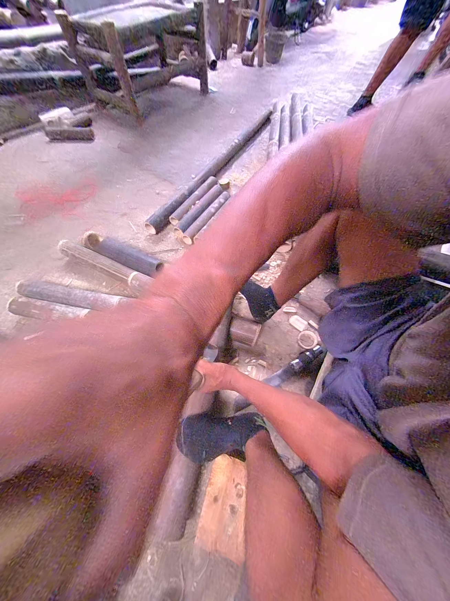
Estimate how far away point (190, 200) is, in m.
0.980
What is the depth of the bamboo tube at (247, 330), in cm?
66.7
